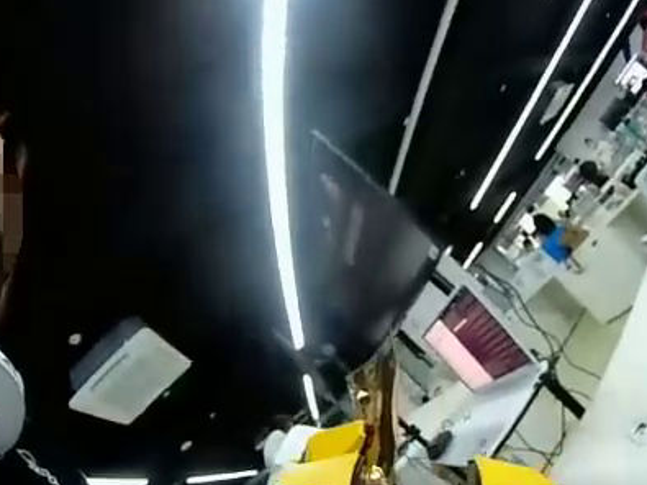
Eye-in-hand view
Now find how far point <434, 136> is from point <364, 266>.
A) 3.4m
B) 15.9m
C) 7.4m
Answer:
A
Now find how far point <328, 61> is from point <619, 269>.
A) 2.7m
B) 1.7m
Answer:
A
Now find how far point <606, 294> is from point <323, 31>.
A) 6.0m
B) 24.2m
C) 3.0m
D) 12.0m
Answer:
C
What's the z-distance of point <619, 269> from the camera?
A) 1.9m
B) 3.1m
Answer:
A
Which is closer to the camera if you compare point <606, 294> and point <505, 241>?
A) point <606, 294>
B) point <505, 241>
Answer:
A
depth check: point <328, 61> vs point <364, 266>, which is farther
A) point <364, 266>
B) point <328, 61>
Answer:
B
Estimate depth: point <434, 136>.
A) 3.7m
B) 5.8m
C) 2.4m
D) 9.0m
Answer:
A
